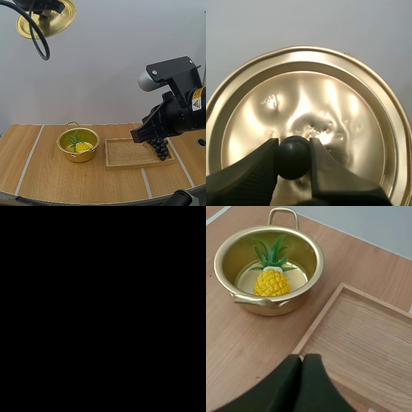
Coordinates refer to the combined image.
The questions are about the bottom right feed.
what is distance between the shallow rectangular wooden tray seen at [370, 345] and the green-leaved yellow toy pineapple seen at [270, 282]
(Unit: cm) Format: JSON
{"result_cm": 18}
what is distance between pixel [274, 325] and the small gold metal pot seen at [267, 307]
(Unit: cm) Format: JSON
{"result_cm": 6}
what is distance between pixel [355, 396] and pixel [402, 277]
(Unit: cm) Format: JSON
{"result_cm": 26}
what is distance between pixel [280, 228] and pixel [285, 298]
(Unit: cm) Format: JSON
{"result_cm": 15}
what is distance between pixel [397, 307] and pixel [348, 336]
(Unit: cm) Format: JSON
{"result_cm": 11}
